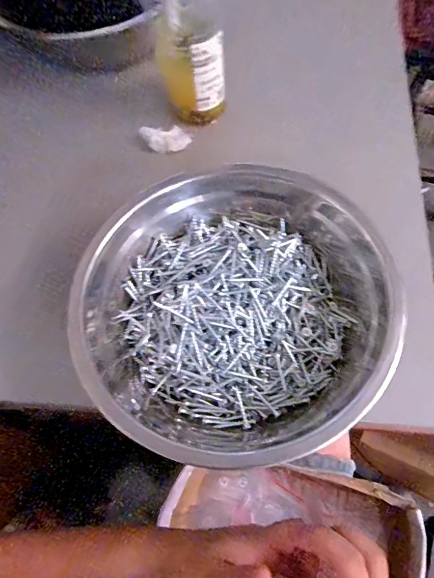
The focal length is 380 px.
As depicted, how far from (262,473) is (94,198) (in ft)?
1.47

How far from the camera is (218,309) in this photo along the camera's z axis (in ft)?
1.04

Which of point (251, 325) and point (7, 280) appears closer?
point (251, 325)

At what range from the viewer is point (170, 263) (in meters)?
0.35

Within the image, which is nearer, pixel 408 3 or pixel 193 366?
pixel 193 366

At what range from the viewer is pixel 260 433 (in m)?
0.29

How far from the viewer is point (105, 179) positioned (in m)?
0.59

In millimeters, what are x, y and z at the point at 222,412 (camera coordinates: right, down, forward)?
(5, 101, 301)

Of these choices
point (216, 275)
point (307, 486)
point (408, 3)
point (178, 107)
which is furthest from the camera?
point (408, 3)

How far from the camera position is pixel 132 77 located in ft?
1.79

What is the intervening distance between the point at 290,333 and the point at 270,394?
0.180 feet

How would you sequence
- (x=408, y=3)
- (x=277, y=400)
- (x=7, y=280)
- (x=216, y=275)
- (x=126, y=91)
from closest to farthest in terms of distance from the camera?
1. (x=277, y=400)
2. (x=216, y=275)
3. (x=126, y=91)
4. (x=7, y=280)
5. (x=408, y=3)

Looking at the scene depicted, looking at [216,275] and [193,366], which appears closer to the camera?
[193,366]

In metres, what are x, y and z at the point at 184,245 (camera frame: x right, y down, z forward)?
(-0.028, -0.037, 0.350)

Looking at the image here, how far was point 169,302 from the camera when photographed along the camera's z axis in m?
0.32

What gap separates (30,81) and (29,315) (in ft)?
1.14

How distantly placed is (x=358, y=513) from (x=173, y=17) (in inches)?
21.27

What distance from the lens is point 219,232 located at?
0.37 metres

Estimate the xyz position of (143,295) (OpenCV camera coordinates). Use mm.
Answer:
(-64, 7, 344)

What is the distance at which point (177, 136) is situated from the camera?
0.46m

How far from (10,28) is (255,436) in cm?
55.6

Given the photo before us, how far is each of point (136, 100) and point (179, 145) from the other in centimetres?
14.4

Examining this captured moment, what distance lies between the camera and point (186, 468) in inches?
15.04
